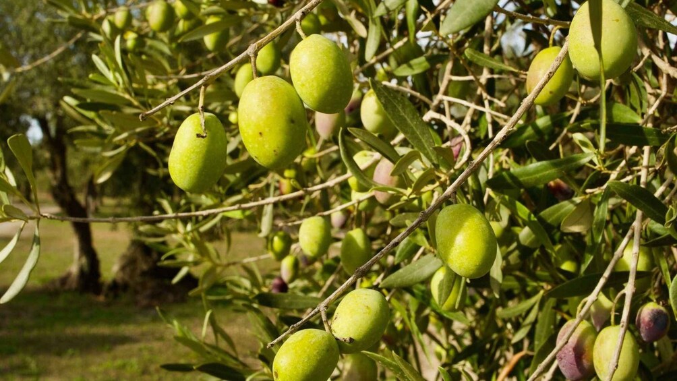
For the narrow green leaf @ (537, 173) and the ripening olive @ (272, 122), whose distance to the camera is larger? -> Comparing the narrow green leaf @ (537, 173) with the ripening olive @ (272, 122), the object at greater depth is the narrow green leaf.
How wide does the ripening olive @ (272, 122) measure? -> To grasp the ripening olive @ (272, 122), the gripper must open about 19 millimeters.
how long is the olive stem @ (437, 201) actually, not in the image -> The actual length of the olive stem @ (437, 201) is close to 118 millimeters.
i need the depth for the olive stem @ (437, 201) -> The depth at the olive stem @ (437, 201) is 246 millimeters.
